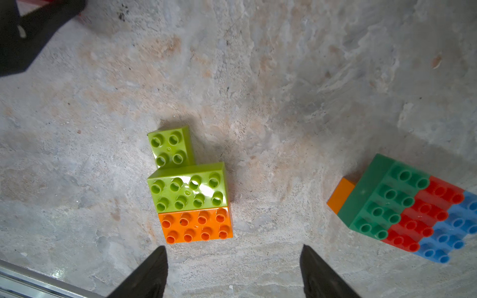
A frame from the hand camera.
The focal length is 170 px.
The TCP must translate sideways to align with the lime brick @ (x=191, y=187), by 1.3 in to the left.
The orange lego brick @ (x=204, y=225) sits 5.7 in from the camera.
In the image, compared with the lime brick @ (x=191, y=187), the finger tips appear lower.
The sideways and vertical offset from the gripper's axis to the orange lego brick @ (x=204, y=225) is 1.0 in to the left and 1.1 in down.
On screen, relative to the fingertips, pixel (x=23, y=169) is higher.
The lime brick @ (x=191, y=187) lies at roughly 5.4 in from the camera.
